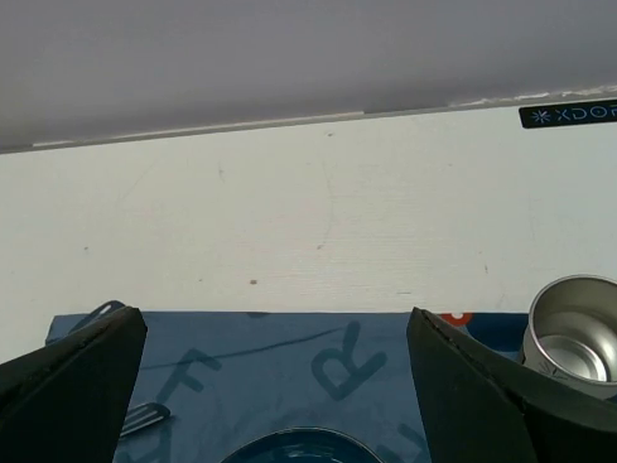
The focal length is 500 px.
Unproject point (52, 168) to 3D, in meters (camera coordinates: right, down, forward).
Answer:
(-0.336, -0.083, 0.642)

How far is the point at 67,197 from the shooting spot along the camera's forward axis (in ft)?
1.979

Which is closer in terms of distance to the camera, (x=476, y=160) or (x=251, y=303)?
(x=251, y=303)

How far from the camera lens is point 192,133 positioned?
0.641 metres

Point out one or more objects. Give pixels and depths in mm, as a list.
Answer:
- steel cup [592, 334]: 368 mm

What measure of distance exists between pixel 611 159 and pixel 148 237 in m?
0.483

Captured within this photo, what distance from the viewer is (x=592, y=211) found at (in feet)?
1.521

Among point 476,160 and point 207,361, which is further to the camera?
point 476,160

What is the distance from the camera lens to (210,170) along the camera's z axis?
23.08 inches

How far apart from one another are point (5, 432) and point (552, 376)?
0.327 m

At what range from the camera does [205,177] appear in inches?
22.86

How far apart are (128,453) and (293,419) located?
143 millimetres

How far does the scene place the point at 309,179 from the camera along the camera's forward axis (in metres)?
0.550

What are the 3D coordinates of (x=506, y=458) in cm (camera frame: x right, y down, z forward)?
(3.5, 4.1, 8.6)

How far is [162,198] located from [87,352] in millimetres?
489

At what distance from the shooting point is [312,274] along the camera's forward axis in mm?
475

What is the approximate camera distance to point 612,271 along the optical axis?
16.69 inches

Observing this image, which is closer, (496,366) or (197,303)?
(496,366)
